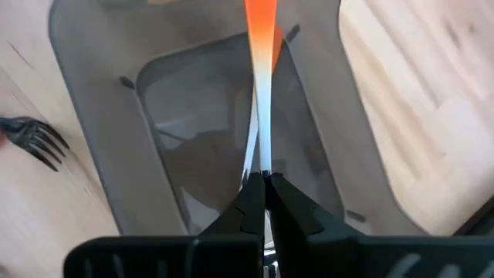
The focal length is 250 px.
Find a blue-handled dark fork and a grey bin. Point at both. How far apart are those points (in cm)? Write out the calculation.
Blue-handled dark fork: pixel (28, 132), depth ≈ 17.2 cm
Grey bin: pixel (165, 128), depth ≈ 18.4 cm
Gap in the image plane ≈ 9.2 cm
Depth gap = 18.4 − 17.2 = 1.2 cm
Distance = √(gap in the image plane² + depth gap²) = √(9.2² + 1.2²) = 9.3 cm
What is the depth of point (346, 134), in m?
0.203
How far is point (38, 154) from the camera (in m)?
0.172
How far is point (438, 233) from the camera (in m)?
0.211
